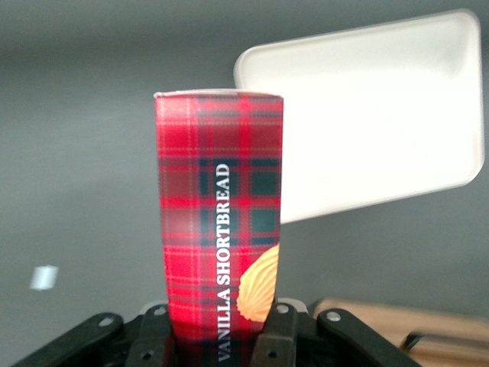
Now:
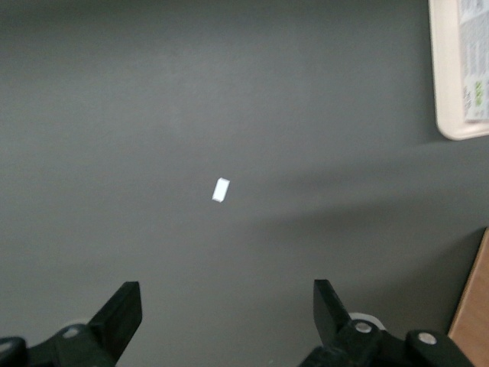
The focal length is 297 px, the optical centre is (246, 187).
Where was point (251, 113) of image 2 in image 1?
[68, 200]
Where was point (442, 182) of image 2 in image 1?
hidden
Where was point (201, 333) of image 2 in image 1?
out of view
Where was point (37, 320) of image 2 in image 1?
out of view
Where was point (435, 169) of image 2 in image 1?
hidden
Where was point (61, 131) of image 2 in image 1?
out of view
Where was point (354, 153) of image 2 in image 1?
hidden
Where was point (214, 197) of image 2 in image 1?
[33, 289]
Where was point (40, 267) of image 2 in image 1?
out of view
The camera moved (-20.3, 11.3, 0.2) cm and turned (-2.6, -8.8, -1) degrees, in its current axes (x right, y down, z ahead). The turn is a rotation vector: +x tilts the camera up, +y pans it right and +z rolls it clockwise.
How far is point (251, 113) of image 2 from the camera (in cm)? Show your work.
Same point in image 1: (68, 200)
Lens distortion: small
Without the rotation = (68, 200) rotated by (2.6, 8.8, 1) degrees = (125, 184)
Disparity in x = 125 - 251 = -126 px
Pixels from centre = 125 - 246 = -121 px
Depth = (focal length × move right - pixels from centre × move ahead) / disparity = (297 × (-20.3) - (-121) × 0.2) / (-126) = (-6029.1 - (-24.2)) / (-126) = -6004.9 / (-126) = 47.7 cm
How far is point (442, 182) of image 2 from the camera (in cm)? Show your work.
Same point in image 1: hidden, so can't triangulate
Estimated depth ≈ 47.9 cm
